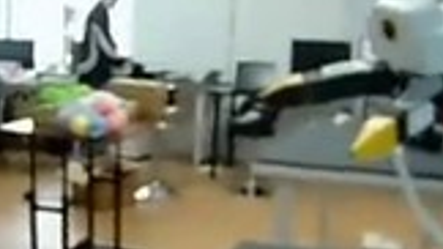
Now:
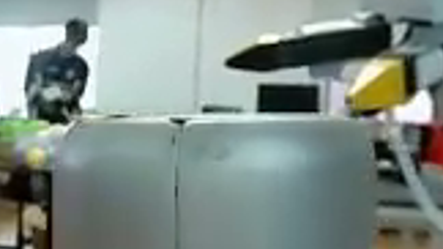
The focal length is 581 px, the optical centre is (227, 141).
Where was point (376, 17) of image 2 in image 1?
[381, 63]
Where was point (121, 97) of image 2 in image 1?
[157, 48]
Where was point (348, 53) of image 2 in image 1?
[360, 91]
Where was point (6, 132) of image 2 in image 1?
[49, 97]
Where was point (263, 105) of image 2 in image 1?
[297, 61]
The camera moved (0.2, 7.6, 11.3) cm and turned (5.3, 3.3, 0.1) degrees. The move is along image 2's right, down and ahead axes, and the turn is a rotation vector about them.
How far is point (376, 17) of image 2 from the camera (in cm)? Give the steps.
In image 1: (381, 63)
Lens distortion: too large to triangulate
Depth ≈ 46.1 cm
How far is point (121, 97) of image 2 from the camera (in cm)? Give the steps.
In image 1: (157, 48)
Lens distortion: small
Without the rotation = (157, 48) rotated by (-5.3, -3.3, -0.1) degrees = (124, 102)
Parallax in y = 102 - 97 = 5 px, too small to triangulate
Depth ≈ 494.7 cm
